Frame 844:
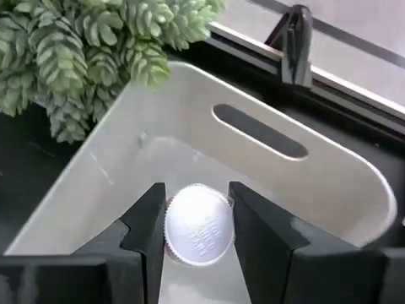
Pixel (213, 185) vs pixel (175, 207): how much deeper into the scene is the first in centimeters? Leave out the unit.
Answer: 10.6
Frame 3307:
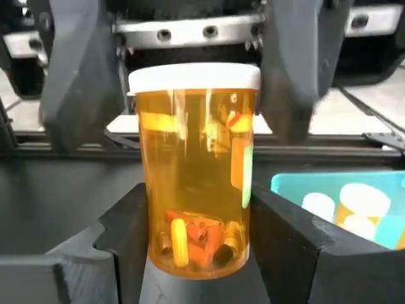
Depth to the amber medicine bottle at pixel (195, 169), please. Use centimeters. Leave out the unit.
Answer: 8.1
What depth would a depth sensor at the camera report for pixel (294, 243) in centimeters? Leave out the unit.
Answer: 7.5
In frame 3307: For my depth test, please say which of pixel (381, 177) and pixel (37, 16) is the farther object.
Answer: pixel (381, 177)
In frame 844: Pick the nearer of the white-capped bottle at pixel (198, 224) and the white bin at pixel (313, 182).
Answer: white-capped bottle
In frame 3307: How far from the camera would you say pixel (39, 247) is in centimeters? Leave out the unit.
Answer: 32.7
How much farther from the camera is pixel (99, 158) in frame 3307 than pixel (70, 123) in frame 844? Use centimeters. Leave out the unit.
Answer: 36.2
